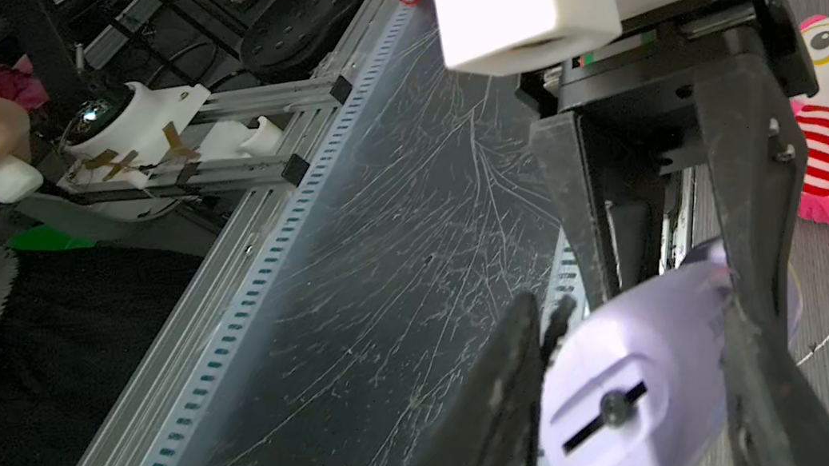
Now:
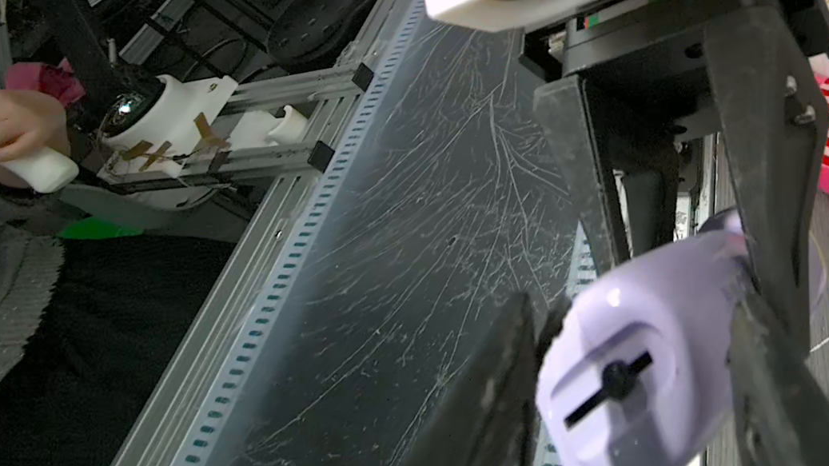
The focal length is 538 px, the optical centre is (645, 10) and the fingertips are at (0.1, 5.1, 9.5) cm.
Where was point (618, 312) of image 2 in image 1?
[616, 344]
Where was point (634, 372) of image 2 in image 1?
[630, 400]
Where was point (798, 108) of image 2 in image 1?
[779, 147]
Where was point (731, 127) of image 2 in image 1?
[718, 167]
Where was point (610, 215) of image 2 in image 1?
[601, 247]
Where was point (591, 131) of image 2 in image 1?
[586, 166]
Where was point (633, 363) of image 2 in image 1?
[629, 391]
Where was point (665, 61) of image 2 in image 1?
[656, 99]
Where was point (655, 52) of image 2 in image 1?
[647, 92]
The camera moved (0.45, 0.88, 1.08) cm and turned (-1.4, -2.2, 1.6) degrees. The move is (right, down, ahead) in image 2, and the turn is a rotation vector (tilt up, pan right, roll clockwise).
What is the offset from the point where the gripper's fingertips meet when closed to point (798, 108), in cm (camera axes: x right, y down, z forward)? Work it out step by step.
Match in image 1: (779, 147)
Lens distortion: small, but non-square pixels can throw off triangulation
Depth by eye ≈ 16.4 cm
Right of the camera ≈ 4.7 cm
Down from the camera ≈ 2.8 cm
Offset = (right, down, depth) - fingertips = (4.7, 2.8, 16.4) - (0.1, 5.1, 9.5) = (4.6, -2.3, 6.9) cm
Is that point where the fingertips would close? no
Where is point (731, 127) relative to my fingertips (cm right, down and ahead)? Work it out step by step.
Match in image 1: (718, 167)
Lens distortion: small, but non-square pixels can throw off triangulation
Depth by eye ≈ 14.3 cm
Right of the camera ≈ 2.3 cm
Down from the camera ≈ 2.9 cm
Offset = (right, down, depth) - fingertips = (2.3, 2.9, 14.3) - (0.1, 5.1, 9.5) = (2.2, -2.2, 4.8) cm
Is that point where the fingertips would close? no
